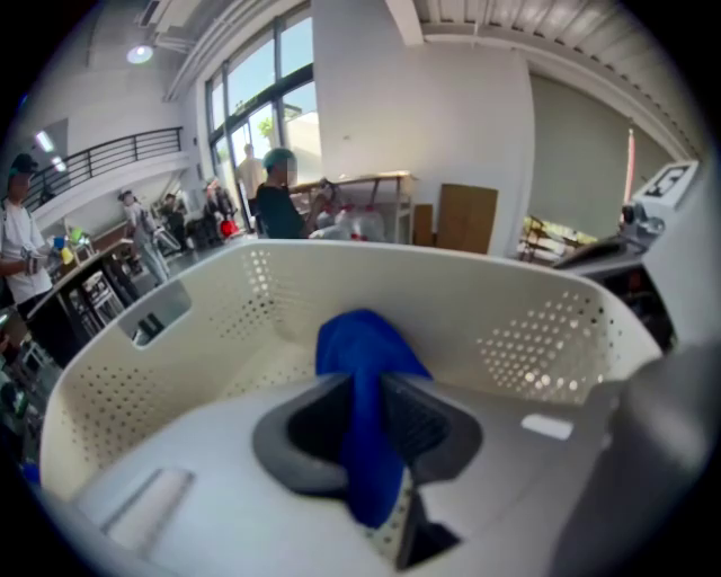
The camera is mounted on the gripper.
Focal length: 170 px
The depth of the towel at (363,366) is 10.1 centimeters.
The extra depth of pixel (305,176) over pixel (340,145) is 66.8 centimeters.
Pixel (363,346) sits 10.9 centimeters from the camera.
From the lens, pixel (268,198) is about 91.3 centimeters away.
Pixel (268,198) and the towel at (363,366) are 117.5 centimeters apart.
